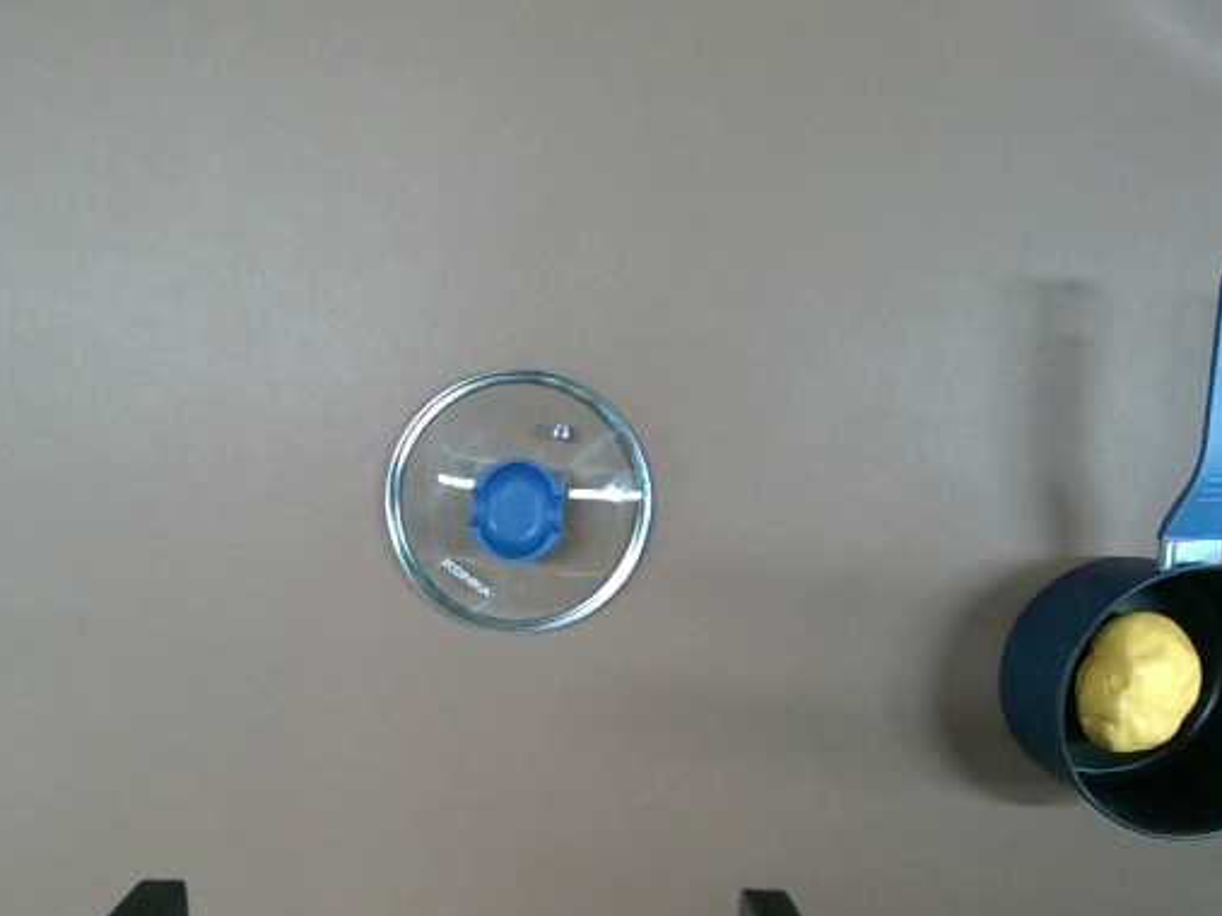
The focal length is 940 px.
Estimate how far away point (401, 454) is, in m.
0.611
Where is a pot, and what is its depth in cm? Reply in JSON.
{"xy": [1035, 688], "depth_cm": 59.5}
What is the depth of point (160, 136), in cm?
58.1
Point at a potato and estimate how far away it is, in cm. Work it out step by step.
Pixel: (1141, 683)
Edges: (1138, 611), (1138, 753)
Size in pixels = 753 - 611 = 142 px
Real size: about 9.1 cm
Depth = focal length * real size / size in pixels = 940 * 9.1 / 142 = 60.2 cm
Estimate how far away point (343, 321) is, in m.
0.599
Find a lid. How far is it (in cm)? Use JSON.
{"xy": [517, 500], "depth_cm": 56.4}
